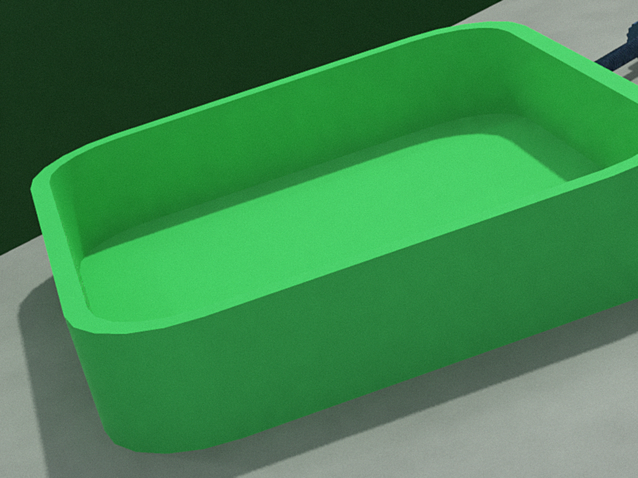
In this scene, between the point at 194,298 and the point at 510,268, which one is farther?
the point at 194,298

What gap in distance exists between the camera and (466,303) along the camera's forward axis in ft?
1.762

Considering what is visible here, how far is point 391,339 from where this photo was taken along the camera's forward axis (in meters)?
0.535

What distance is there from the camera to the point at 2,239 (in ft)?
3.366

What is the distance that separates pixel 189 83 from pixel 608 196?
590 mm

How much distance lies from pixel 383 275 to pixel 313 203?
180 mm

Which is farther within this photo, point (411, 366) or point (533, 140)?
point (533, 140)

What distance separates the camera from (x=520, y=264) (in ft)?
1.763

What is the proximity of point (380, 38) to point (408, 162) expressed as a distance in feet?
1.576

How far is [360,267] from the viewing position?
1.725ft

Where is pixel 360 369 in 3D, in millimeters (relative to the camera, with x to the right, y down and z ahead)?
(12, 40, 535)

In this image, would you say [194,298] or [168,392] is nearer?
[168,392]

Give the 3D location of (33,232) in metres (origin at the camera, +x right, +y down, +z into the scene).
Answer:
(-0.168, -0.004, 1.038)

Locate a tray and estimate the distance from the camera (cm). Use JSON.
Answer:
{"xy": [331, 201], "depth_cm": 70.1}

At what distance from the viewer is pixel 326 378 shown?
0.534 meters

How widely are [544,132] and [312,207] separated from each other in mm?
99

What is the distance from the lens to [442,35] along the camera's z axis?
0.743m

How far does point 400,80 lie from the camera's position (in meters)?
0.747
